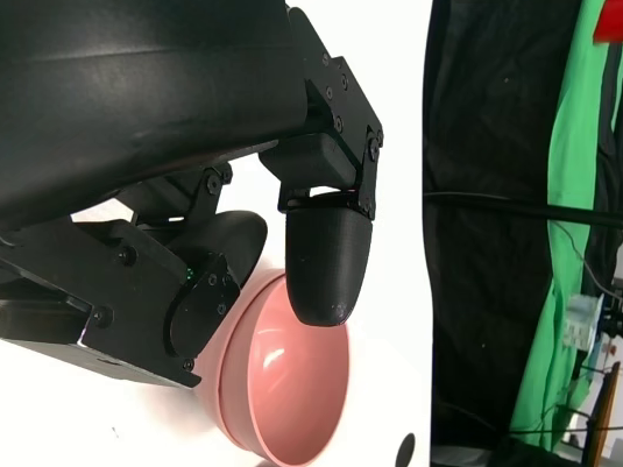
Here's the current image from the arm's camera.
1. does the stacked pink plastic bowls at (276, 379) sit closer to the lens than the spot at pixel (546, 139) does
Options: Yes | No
Yes
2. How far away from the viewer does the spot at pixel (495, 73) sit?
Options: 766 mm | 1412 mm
766 mm
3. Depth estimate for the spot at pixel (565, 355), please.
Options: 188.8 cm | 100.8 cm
100.8 cm
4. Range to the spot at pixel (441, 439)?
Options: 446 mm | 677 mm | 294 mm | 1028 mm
1028 mm
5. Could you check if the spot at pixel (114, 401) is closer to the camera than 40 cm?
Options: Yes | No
Yes
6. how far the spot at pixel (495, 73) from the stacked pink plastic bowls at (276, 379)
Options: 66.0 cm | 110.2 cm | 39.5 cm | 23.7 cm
66.0 cm
